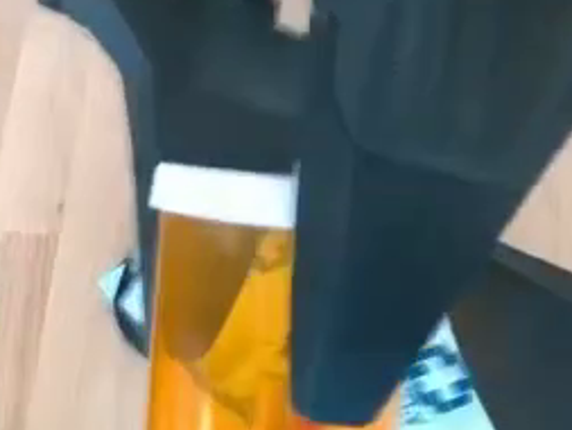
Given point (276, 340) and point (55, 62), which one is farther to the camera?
point (55, 62)

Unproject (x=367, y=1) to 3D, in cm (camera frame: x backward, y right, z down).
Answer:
(-7.8, 0.8, -2.2)

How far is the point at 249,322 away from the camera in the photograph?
0.365 ft

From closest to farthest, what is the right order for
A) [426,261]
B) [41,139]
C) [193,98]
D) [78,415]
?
1. [426,261]
2. [193,98]
3. [78,415]
4. [41,139]

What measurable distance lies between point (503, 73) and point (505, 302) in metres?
0.033

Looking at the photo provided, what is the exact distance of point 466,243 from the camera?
0.092m

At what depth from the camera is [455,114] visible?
83 millimetres

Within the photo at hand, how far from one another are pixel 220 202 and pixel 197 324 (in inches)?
0.75

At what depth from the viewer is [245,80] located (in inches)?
5.88

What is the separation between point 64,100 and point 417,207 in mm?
350

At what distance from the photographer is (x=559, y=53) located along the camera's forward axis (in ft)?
0.262

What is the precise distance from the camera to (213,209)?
0.372ft

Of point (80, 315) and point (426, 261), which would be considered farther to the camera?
point (80, 315)

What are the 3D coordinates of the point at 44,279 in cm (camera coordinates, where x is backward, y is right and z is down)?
(-36.8, -12.5, 3.4)

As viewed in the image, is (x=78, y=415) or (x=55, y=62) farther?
(x=55, y=62)

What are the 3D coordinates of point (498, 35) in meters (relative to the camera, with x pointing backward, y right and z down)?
(-0.079, 0.021, -0.018)

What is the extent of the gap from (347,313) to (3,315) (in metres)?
0.312

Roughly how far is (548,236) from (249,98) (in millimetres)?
229

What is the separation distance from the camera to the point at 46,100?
40.5cm

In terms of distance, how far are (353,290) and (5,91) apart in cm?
37.2

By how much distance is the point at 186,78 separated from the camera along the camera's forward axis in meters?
0.145

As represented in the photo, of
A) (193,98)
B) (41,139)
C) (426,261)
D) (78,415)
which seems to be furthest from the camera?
(41,139)

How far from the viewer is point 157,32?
147 millimetres
